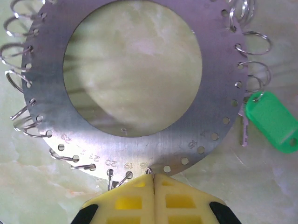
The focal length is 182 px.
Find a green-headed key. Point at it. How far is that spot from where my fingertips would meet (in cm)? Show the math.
Where the fingertips would meet: pixel (153, 183), depth ≈ 9.3 cm
Green-headed key: pixel (272, 122), depth ≈ 11.7 cm
Forward = object depth − fingertip depth = 11.7 − 9.3 = 2.4 cm
Right of the fingertips ≈ 7.8 cm
Down from the fingertips ≈ -3.0 cm
Straight-line distance = √(forward² + right² + down²) = √(2.4² + 7.8² + (-3.0)²) = 8.7 cm
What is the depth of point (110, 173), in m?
0.123
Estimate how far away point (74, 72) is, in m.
0.125
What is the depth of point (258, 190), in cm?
12.7
